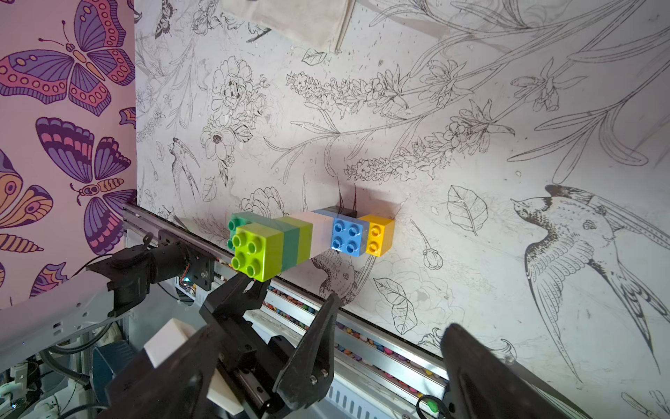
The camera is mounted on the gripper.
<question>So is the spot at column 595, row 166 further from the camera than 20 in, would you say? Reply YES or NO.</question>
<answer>NO.</answer>
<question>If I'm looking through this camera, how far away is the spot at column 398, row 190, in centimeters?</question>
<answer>Approximately 26.6 cm.</answer>
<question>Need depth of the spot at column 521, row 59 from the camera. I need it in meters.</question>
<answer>Approximately 0.202 m.</answer>
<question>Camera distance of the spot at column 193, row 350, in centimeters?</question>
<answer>Approximately 8.1 cm.</answer>
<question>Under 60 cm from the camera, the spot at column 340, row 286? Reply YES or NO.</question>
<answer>YES.</answer>
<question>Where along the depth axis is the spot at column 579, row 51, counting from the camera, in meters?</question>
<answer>Approximately 0.184 m.</answer>
